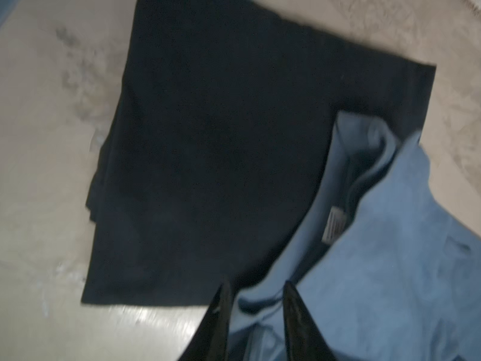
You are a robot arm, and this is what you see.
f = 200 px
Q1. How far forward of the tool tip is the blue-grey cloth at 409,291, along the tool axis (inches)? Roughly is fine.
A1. 2 inches.

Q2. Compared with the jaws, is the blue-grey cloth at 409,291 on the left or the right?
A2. Right.

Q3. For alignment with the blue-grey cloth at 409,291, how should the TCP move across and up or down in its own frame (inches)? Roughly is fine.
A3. Right: 6 inches and down: 3 inches.

